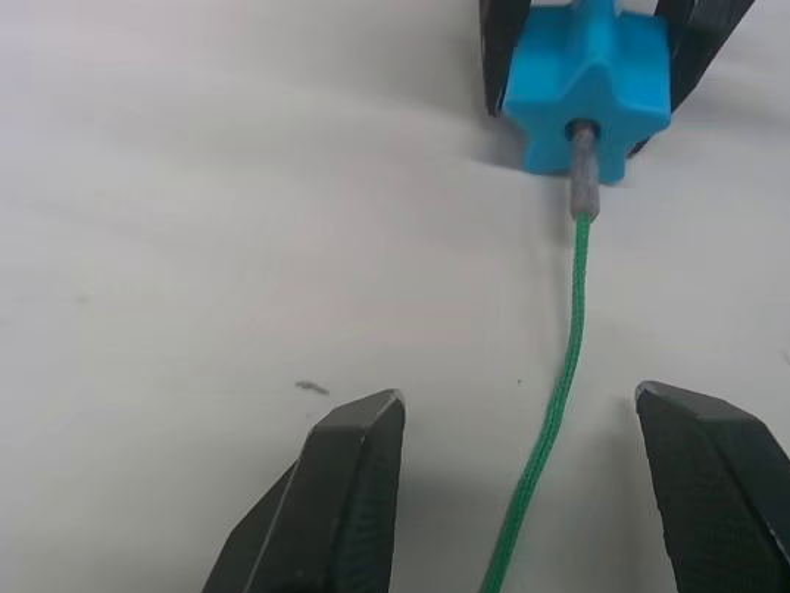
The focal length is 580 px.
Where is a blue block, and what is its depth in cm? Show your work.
Location: (590, 62)
Edges: (510, 77), (670, 100)
Span in the image = √((670 - 510)² + (100 - 77)²) = 162 px
Physical span ≈ 3.2 cm
Distance from the camera = focal length × physical span / span in the image = 580 × 3.2 / 162 = 11.5 cm
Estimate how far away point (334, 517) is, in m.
0.062
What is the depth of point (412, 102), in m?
0.137
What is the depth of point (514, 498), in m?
0.100
